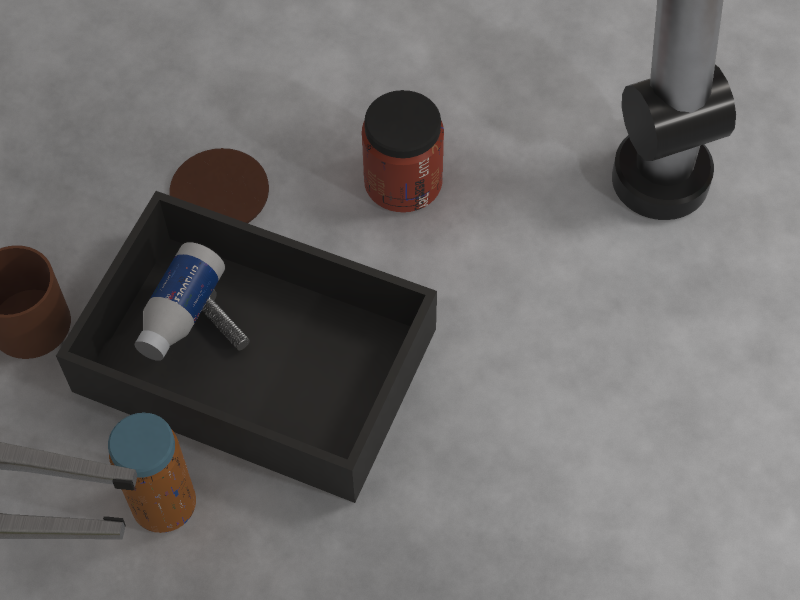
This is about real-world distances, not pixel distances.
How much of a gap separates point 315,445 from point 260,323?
0.145 meters

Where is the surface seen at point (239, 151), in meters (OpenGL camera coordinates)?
(-0.171, 0.158, -1.564)

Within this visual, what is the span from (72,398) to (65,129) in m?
0.326

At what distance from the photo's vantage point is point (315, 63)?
1629 mm

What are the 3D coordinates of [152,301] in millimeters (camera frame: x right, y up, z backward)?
(-233, -1, -1386)

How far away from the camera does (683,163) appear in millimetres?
1470

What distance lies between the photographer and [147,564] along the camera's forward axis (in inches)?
52.71

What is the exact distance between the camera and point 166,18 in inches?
65.46

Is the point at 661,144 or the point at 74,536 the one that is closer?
the point at 74,536

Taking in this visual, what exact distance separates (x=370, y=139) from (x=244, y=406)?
0.289 m

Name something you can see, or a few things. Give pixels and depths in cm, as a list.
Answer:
- bolt (224, 323): 143.7 cm

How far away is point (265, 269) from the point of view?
148.2cm

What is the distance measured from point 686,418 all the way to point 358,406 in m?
0.314

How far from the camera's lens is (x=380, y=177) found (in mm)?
1479

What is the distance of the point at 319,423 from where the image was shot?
1405mm

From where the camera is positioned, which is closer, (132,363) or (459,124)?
(132,363)

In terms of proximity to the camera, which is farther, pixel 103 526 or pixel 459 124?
pixel 459 124

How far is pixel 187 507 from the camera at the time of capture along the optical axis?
4.381ft
